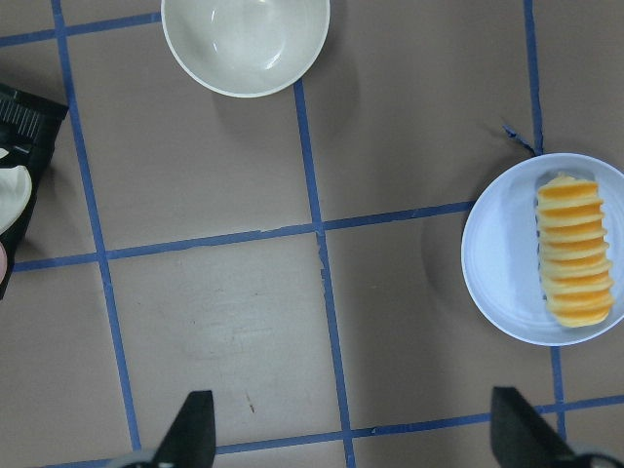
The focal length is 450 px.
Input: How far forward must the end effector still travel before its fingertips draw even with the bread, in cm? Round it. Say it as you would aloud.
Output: Twenty-nine centimetres
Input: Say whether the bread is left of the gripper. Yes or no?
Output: No
